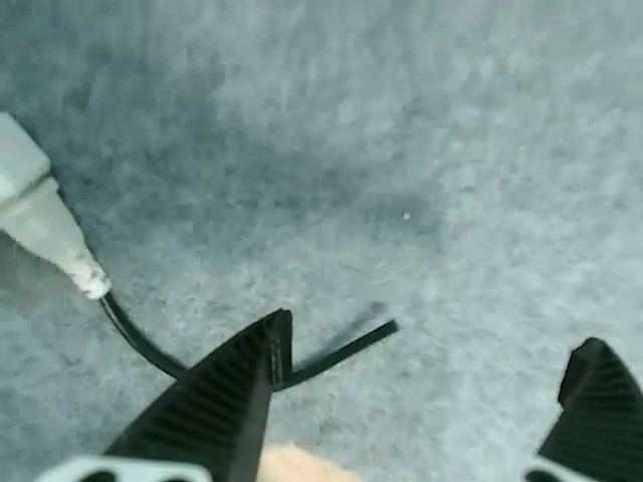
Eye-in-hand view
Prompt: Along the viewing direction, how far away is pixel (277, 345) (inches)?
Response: About 4 inches.

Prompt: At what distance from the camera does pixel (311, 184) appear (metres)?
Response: About 0.15 metres.

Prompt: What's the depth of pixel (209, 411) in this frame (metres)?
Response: About 0.09 metres.

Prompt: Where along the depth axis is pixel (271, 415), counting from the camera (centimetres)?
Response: About 18 centimetres.

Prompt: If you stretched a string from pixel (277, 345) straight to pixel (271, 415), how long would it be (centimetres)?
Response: About 8 centimetres.

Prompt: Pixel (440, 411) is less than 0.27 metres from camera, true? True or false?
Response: True.

